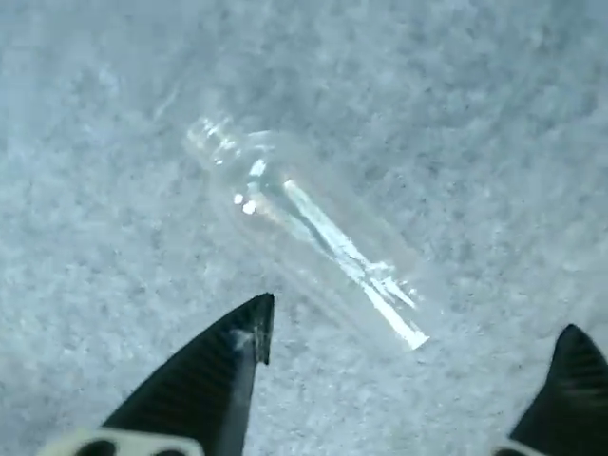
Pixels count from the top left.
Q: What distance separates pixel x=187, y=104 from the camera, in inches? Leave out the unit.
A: 6.3
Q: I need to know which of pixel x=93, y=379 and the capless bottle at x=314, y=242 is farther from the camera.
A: pixel x=93, y=379
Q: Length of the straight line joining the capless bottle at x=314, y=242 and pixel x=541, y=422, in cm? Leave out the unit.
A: 11.9
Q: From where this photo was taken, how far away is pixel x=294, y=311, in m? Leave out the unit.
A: 0.204
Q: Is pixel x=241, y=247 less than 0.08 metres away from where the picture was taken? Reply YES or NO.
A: NO
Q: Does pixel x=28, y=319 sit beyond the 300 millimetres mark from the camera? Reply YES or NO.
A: NO
